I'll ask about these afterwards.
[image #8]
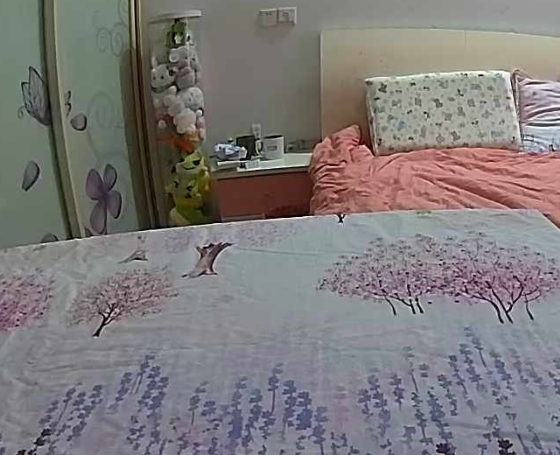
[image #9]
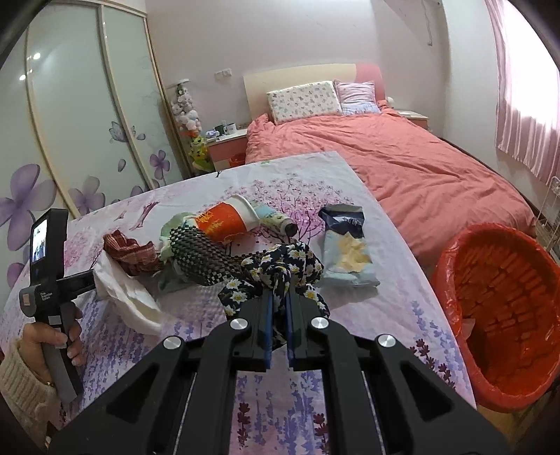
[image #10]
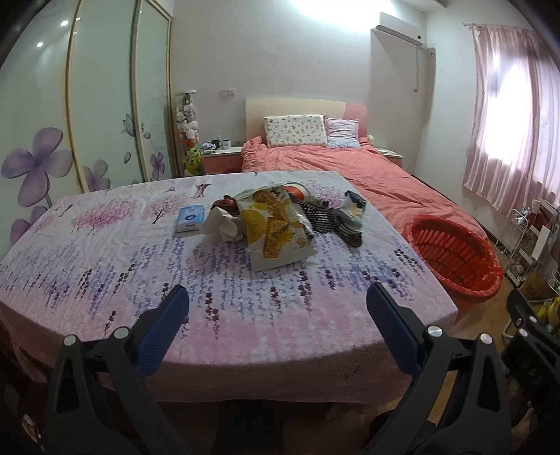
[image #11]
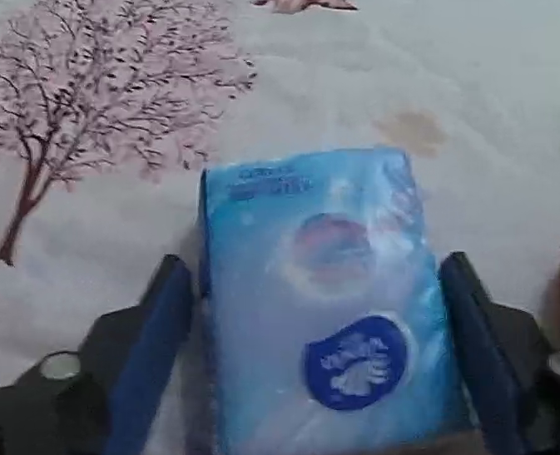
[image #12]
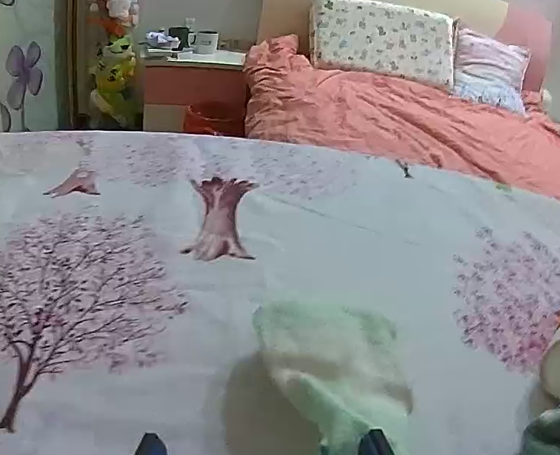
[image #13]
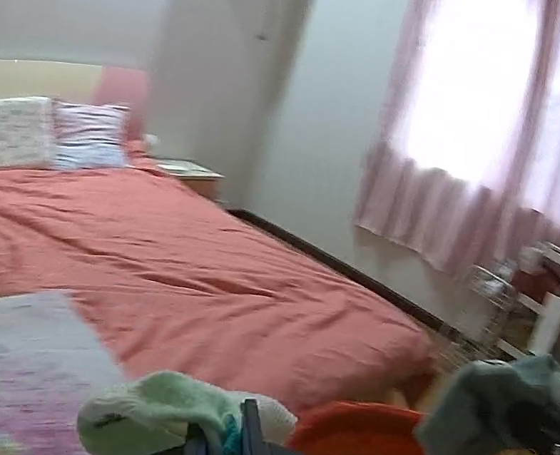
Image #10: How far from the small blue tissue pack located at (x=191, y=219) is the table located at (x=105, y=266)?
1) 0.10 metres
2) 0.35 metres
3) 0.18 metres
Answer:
3
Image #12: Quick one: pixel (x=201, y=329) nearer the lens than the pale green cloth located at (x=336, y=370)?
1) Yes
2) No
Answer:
2
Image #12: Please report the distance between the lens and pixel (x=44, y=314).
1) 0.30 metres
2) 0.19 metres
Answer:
2
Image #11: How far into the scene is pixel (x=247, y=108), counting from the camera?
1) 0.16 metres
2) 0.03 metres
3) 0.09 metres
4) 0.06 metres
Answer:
1
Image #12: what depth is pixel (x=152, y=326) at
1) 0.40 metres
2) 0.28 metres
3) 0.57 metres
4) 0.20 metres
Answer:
4
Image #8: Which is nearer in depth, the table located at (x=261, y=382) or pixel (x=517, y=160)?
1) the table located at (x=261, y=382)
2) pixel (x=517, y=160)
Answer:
1
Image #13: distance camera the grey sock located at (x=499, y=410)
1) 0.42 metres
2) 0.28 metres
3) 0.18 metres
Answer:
3
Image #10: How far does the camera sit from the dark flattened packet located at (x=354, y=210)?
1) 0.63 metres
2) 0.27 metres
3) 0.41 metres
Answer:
3
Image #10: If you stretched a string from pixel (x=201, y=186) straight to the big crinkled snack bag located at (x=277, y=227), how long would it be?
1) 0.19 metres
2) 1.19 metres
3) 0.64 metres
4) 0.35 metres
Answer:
4
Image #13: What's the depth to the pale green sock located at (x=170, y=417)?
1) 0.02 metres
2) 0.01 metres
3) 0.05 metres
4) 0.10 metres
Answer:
4
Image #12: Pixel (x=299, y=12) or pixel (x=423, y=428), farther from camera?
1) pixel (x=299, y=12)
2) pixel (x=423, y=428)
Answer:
1
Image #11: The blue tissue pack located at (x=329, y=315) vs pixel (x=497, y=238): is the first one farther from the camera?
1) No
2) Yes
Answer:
1
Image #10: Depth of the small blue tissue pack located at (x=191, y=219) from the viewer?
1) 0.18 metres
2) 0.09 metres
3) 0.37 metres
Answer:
3
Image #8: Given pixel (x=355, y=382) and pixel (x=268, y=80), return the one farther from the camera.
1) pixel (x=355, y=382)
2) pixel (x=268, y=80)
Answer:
2
